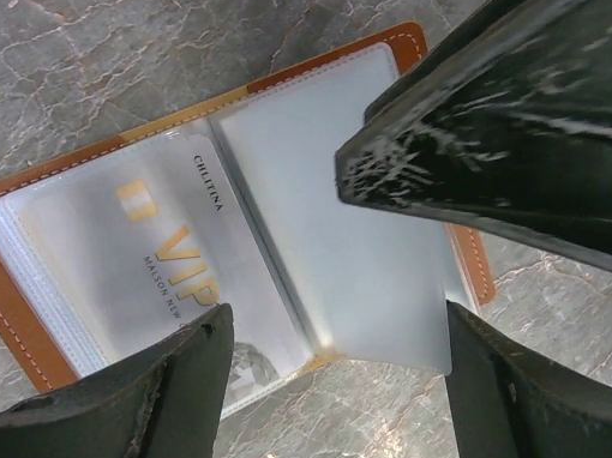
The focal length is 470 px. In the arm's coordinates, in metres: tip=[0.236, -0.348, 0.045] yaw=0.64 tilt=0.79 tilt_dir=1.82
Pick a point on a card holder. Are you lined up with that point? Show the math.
Card holder: at (330, 261)
Going straight down, the gripper lands at: (316, 304)
Gap right in the picture ≈ 0.003 m
Gap up in the picture ≈ 0.016 m
Picture right, in the arm's axes = (cos(yaw), sin(yaw)) = (cos(0.64), sin(0.64)) = (0.802, 0.597)
Picture up, in the arm's axes = (-sin(yaw), cos(yaw)) = (-0.597, 0.802)
Move = gap right · picture right + gap up · picture up = 0.003 · (0.802, 0.597) + 0.016 · (-0.597, 0.802) = (-0.007, 0.015) m
New position = tip + move = (0.236, -0.348) + (-0.007, 0.015) = (0.229, -0.333) m
Distance to move = √((-0.007)² + 0.015²) = 0.017 m
Lined up (within 0.02 m)? 0.017 < 0.02, so yes
